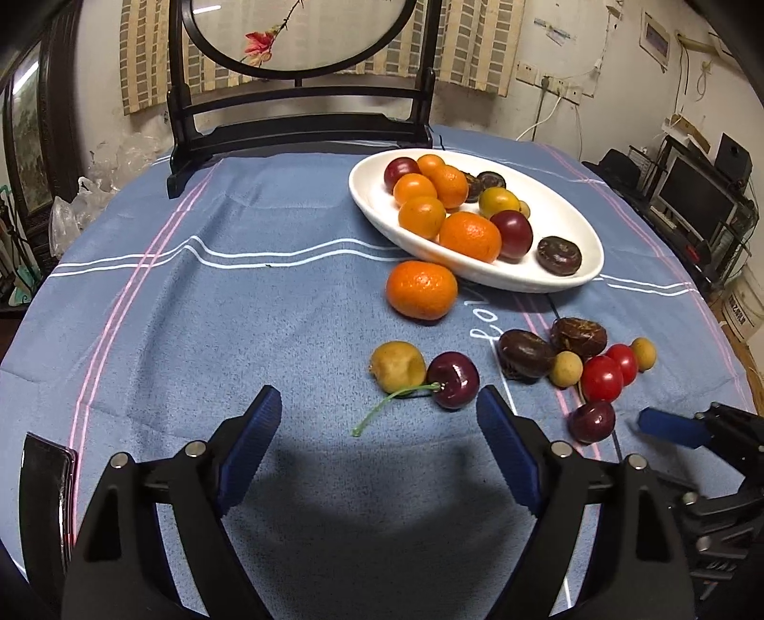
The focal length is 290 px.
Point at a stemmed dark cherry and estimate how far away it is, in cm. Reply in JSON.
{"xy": [452, 379], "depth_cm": 13.7}
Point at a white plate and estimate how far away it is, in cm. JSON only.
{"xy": [568, 224], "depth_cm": 26.4}
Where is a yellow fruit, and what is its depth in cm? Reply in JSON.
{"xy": [397, 366], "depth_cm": 13.7}
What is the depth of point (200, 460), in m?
0.06
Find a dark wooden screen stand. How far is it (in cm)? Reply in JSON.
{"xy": [296, 124], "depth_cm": 32.5}
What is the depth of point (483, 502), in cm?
11.2
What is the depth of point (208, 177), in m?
0.30
